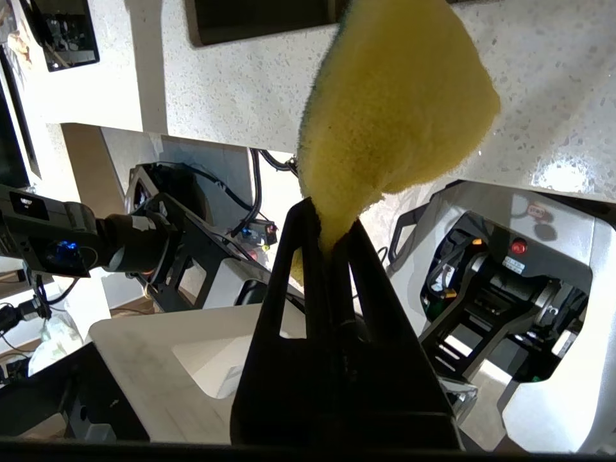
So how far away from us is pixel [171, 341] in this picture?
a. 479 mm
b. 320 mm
b
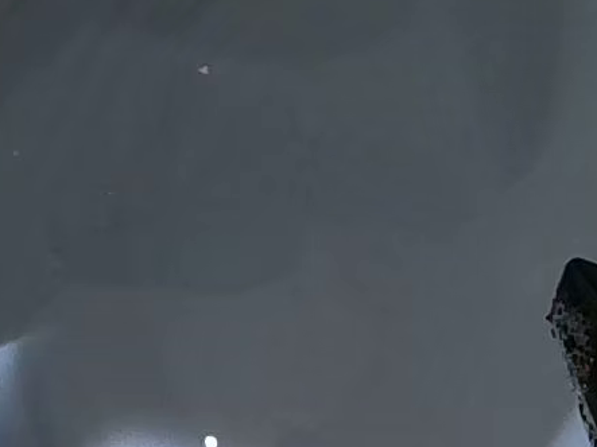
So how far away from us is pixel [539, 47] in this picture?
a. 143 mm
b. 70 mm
a
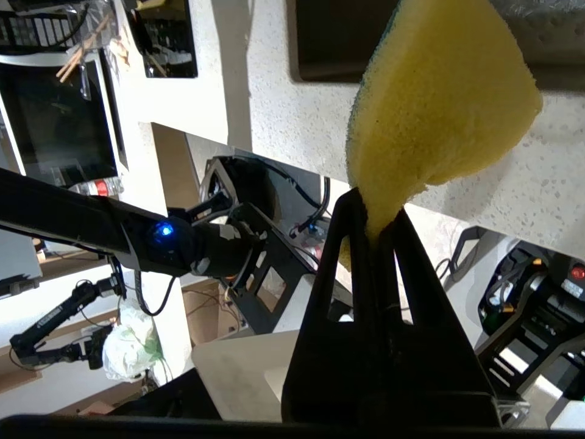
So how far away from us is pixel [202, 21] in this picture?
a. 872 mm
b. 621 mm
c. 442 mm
b
